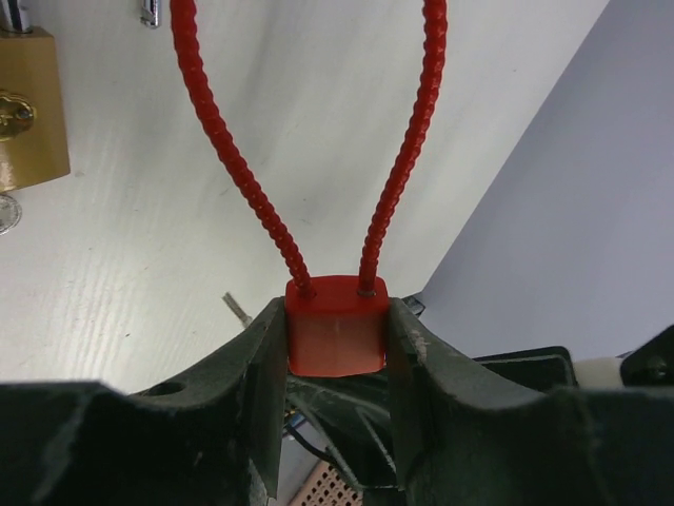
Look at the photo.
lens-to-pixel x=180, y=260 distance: 9 inches
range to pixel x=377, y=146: 12 inches
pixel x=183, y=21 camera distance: 3 inches
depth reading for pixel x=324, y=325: 5 inches
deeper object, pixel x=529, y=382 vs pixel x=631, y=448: pixel x=529, y=382
